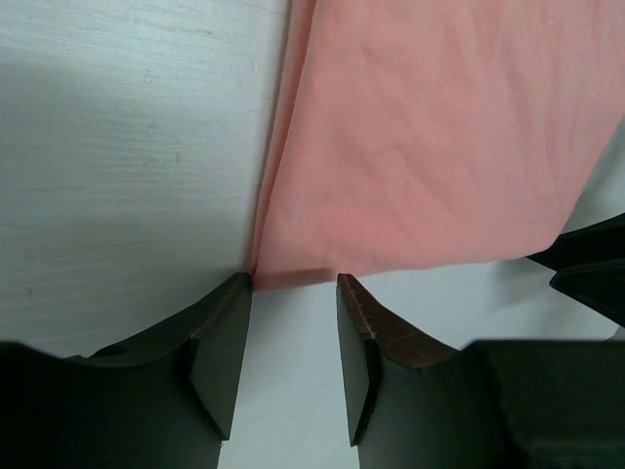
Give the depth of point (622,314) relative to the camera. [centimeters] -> 24.0 centimeters
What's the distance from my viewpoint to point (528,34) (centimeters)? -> 17.4 centimeters
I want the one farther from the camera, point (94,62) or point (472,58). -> Point (472,58)
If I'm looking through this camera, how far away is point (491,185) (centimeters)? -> 20.6 centimeters
